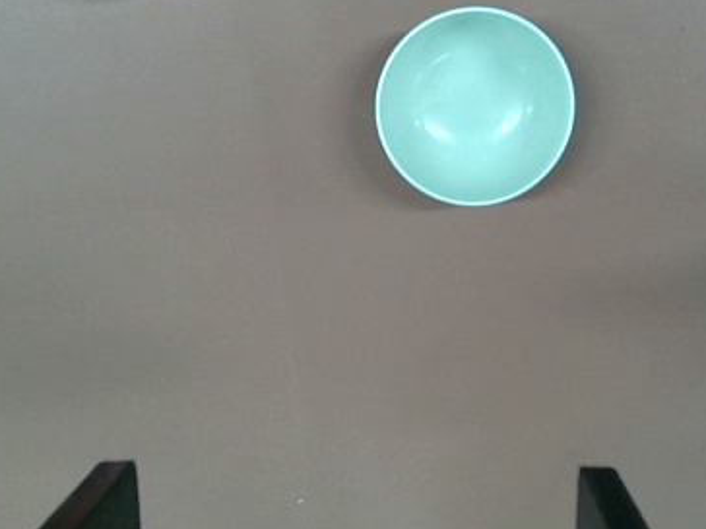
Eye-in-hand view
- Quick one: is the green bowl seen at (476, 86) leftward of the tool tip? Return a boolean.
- false
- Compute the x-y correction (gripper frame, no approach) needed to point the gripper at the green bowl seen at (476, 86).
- 6.1 cm to the right and 10.5 cm up
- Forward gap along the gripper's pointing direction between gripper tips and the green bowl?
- approximately 40.7 cm
